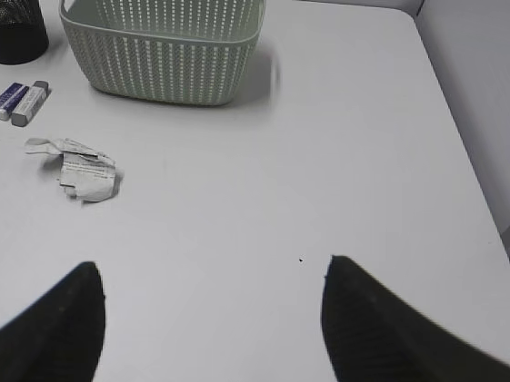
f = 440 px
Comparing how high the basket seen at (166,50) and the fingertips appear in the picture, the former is higher.
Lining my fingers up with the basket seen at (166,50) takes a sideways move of 1.6 inches left.
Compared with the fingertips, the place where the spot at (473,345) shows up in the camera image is lower.
